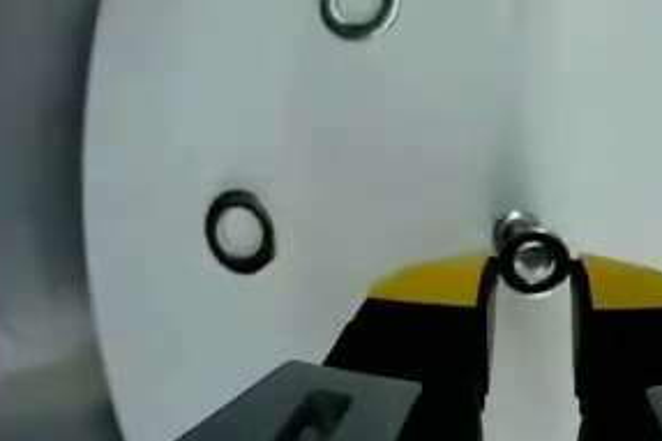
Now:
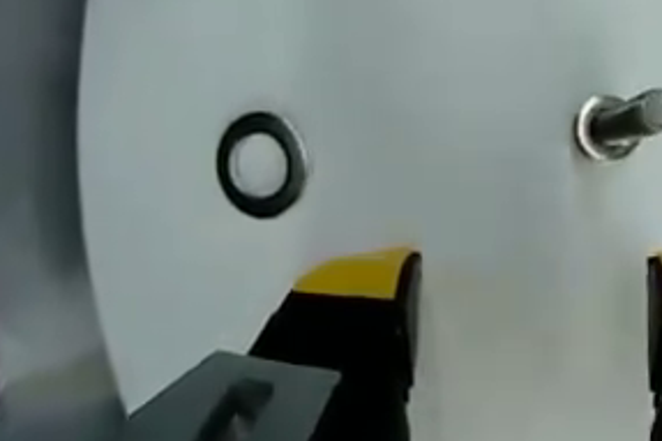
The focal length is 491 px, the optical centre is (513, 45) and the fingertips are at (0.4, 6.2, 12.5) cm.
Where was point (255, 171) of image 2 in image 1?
[237, 236]
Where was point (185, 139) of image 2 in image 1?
[178, 201]
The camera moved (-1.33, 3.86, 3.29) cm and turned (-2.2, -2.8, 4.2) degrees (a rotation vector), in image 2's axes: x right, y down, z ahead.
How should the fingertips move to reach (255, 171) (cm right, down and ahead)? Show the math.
Match in image 1: (237, 236)
Lens distortion: too large to triangulate
Estimated depth ≈ 14.6 cm
Right of the camera ≈ -8.7 cm
Down from the camera ≈ 4.3 cm
From the fingertips = (right, down, depth) - fingertips = (-8.7, 4.3, 14.6) - (0.4, 6.2, 12.5) = (-9.1, -1.9, 2.1) cm
Between the fingers? no
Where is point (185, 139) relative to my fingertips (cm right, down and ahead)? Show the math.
Match in image 1: (178, 201)
Lens distortion: too large to triangulate
Estimated depth ≈ 14.8 cm
Right of the camera ≈ -12.0 cm
Down from the camera ≈ 3.4 cm
From the fingertips = (right, down, depth) - fingertips = (-12.0, 3.4, 14.8) - (0.4, 6.2, 12.5) = (-12.4, -2.8, 2.3) cm
Between the fingers? no
